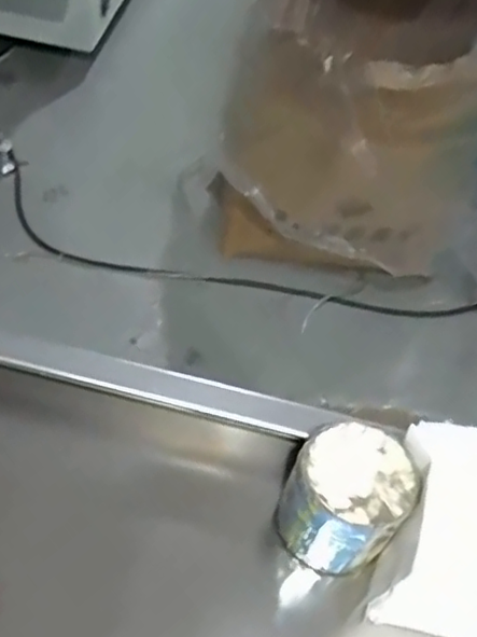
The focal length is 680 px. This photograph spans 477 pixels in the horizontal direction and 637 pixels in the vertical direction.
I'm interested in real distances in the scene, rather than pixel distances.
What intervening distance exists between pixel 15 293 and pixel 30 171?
554 mm

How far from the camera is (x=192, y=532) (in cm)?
59.8

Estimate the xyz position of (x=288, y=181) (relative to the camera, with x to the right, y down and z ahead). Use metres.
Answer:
(0.116, -0.329, 1.693)

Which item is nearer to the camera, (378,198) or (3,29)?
(378,198)

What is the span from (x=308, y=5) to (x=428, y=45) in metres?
0.336

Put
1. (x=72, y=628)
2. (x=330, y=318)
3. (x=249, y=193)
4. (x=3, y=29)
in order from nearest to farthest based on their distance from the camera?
(x=72, y=628) → (x=249, y=193) → (x=330, y=318) → (x=3, y=29)

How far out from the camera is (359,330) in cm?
183.8

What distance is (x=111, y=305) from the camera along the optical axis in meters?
1.775

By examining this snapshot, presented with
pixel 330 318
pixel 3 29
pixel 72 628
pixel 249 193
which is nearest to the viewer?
pixel 72 628

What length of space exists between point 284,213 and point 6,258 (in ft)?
2.484

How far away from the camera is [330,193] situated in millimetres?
1640

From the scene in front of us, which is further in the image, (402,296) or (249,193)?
(402,296)

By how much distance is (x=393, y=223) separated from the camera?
1.760 meters

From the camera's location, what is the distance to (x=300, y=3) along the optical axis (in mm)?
1870

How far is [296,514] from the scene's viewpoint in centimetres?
50.9

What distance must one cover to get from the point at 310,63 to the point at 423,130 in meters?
0.286

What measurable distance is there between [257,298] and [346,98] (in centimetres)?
61.2

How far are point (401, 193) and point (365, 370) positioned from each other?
470 mm

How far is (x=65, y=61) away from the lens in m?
2.672

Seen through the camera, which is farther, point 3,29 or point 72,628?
point 3,29

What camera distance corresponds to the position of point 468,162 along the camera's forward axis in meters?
1.650

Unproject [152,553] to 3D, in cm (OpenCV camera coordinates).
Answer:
(-7.8, 21.2, 59.2)

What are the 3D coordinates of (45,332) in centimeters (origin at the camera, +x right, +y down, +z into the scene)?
(-50.5, 3.7, 173.5)
